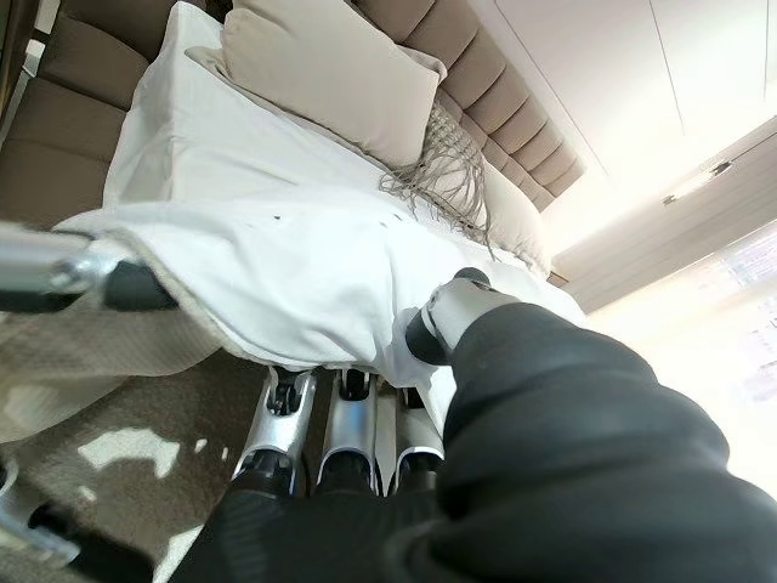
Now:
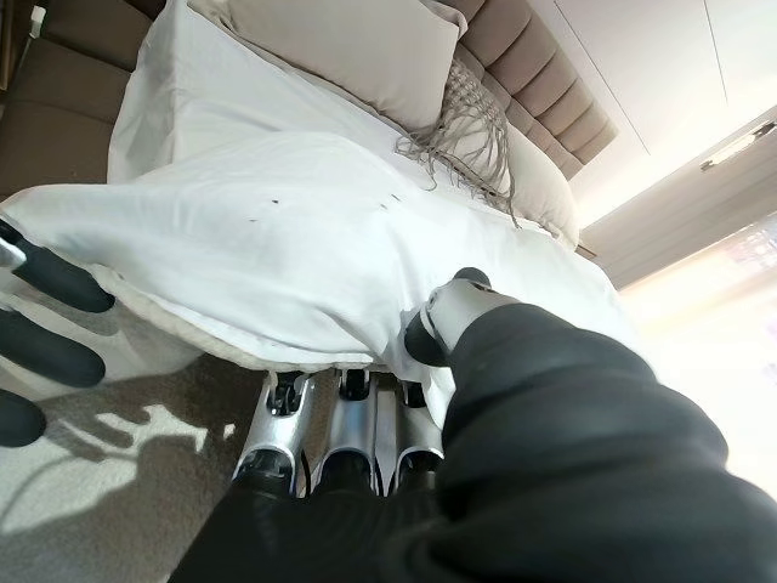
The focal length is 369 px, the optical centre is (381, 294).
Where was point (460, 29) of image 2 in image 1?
[440, 76]
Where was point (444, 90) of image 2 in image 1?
[425, 131]
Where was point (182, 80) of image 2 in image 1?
[180, 128]
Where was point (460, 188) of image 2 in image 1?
[440, 222]
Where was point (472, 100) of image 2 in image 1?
[451, 141]
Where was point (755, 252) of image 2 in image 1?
[717, 278]
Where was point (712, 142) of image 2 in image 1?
[673, 178]
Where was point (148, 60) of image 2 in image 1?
[145, 101]
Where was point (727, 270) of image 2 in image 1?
[690, 297]
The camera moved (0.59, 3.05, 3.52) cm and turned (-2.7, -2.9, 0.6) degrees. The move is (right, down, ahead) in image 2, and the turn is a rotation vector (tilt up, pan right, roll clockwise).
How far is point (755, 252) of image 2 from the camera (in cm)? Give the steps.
Same point in image 1: (717, 278)
Lens distortion: small
Without the rotation = (717, 278) rotated by (2.7, 2.9, -0.6) degrees = (754, 255)
Parallax in y = 255 - 252 = 3 px, too small to triangulate
Depth ~ 201.1 cm
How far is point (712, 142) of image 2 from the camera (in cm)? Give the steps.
Same point in image 1: (673, 178)
Lens distortion: small
Without the rotation = (673, 178) rotated by (2.7, 2.9, -0.6) degrees = (709, 150)
Parallax in y = 150 - 142 = 8 px, too small to triangulate
Depth ~ 208.0 cm
